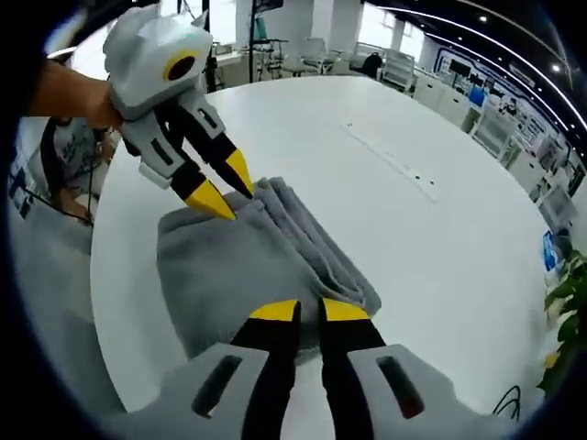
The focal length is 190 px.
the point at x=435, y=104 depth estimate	175.5 cm.
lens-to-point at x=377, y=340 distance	6.5 cm.
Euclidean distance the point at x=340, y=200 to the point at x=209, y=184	17.5 cm.
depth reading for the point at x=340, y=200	26.4 cm.
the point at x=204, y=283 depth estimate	14.8 cm.
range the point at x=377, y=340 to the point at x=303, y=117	45.2 cm.
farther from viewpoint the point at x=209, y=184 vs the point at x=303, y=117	The point at x=303, y=117.
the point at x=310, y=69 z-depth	237.5 cm.
